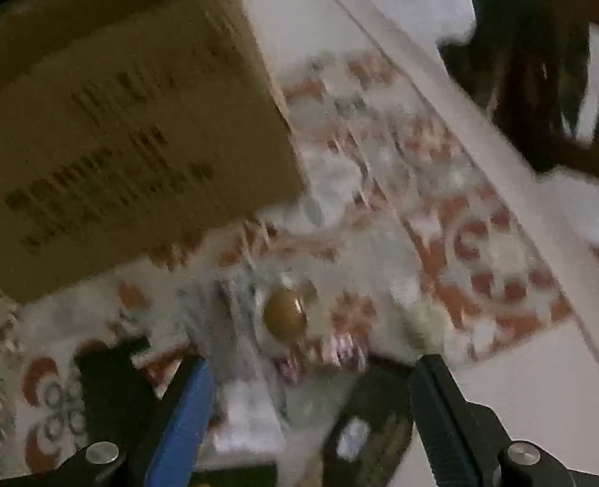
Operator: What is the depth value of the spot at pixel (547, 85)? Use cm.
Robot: Approximately 38.3 cm.
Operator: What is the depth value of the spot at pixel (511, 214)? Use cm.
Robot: Approximately 24.8 cm.
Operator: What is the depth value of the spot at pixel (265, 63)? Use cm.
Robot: Approximately 20.9 cm.
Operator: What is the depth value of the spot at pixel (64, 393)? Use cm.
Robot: Approximately 25.0 cm.
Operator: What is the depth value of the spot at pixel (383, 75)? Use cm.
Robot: Approximately 34.5 cm.
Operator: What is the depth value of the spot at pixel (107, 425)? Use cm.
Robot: Approximately 22.2 cm.
